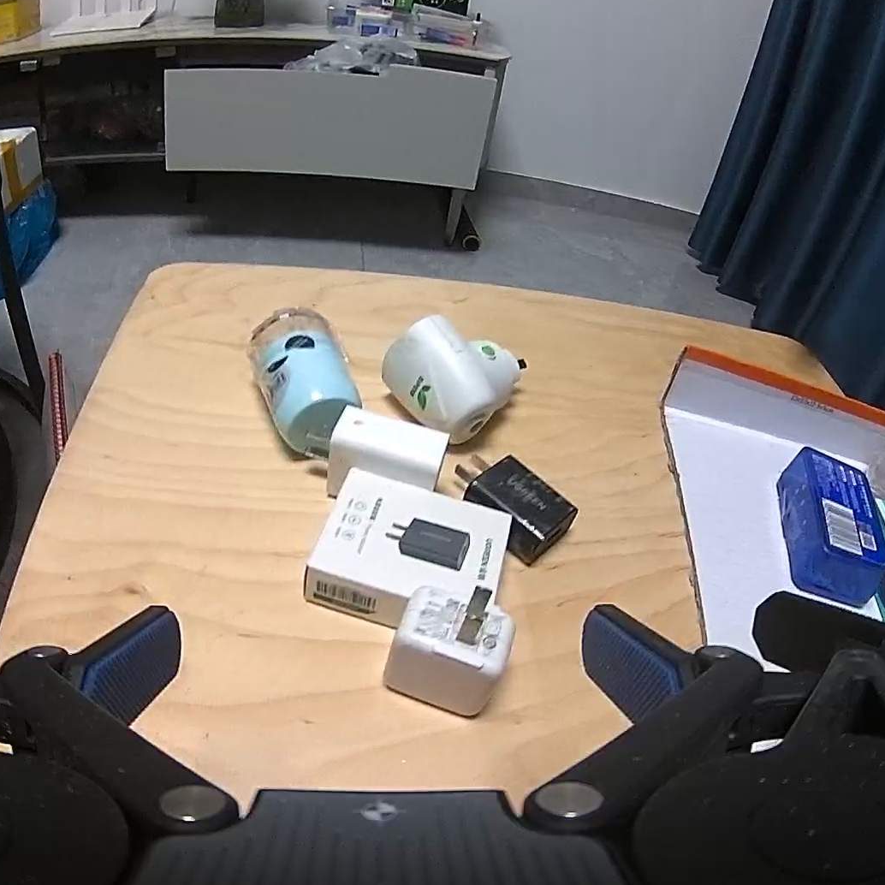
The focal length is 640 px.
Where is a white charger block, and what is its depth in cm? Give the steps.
Pixel: (436, 664)
Endpoints: (397, 629), (503, 670)
Span in the image = sqrt((503 - 397)^2 + (670 - 629)^2) = 114 px
Actual span ≈ 3.6 cm
Depth = focal length * actual span / span in the image = 640 * 3.6 / 114 = 20.2 cm
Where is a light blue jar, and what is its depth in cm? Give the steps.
Pixel: (303, 378)
Endpoints: (264, 398), (346, 365)
Span in the image = sqrt((346 - 264)^2 + (398 - 365)^2) = 88 px
Actual span ≈ 3.8 cm
Depth = focal length * actual span / span in the image = 640 * 3.8 / 88 = 27.6 cm
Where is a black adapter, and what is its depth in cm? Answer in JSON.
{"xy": [507, 486], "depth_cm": 26.5}
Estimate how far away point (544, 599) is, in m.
0.251
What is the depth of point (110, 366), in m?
0.313
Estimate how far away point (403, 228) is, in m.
1.192
